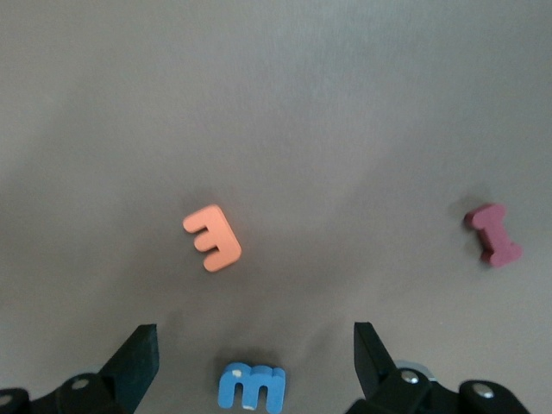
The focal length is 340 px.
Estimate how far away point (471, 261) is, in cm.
18.1
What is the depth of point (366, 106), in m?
0.171
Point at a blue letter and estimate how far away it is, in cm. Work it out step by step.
Position in the image: (252, 388)
Endpoints: (219, 384), (284, 391)
Size in the image = sqrt((284 - 219)^2 + (391 - 384)^2) = 65 px
Real size: about 3.6 cm
Depth = focal length * real size / size in the image = 340 * 3.6 / 65 = 18.8 cm
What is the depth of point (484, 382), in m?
0.098
